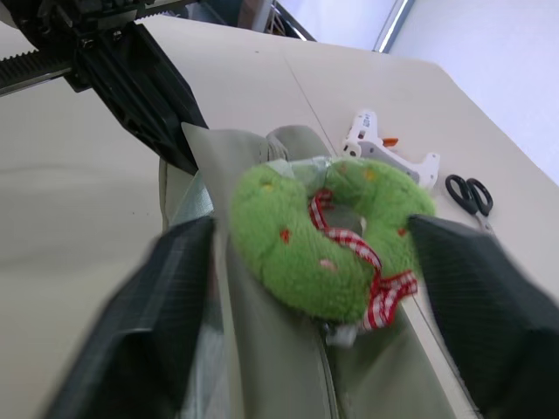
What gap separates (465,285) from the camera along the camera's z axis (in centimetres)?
7.3

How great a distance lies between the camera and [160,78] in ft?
0.505

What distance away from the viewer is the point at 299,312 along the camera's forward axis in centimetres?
11.5

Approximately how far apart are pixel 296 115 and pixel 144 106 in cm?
33.6

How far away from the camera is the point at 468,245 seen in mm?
75

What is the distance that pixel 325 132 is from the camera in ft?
1.498

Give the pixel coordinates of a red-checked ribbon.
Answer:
(354,250)

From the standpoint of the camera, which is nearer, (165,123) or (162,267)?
(162,267)

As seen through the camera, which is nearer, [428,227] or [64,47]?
[428,227]

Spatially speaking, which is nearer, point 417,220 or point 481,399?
point 481,399

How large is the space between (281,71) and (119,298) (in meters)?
0.531

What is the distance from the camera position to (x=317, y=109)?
0.488 metres

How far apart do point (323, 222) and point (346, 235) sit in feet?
0.037

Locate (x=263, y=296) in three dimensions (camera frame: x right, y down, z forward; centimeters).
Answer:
(-0.4, 2.8, 11.2)

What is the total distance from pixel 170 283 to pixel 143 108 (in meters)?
0.107

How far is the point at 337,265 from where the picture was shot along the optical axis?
0.351ft

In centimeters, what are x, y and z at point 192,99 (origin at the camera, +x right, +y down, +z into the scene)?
(-3.9, -5.3, 16.4)

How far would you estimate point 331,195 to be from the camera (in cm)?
13.5
